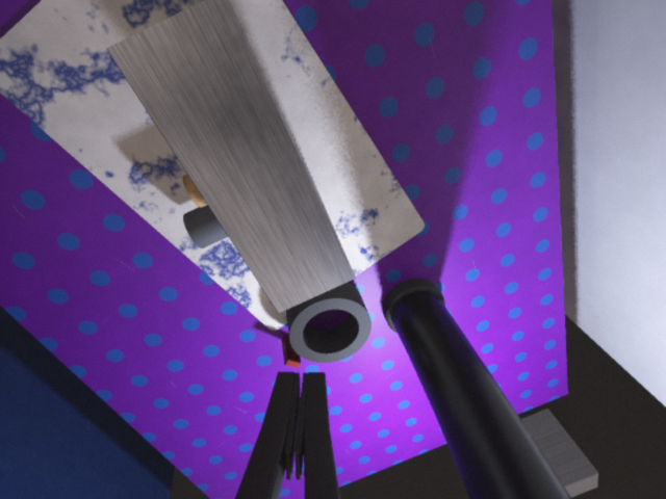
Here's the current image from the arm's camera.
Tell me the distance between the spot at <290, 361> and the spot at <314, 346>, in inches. 1.5
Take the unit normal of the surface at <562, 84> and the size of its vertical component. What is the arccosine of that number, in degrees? 90
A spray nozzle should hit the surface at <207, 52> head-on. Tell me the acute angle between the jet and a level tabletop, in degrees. 90
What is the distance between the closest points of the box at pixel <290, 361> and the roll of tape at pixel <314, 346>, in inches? 0.3
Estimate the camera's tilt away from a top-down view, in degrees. 32
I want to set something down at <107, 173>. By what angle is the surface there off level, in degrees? 0
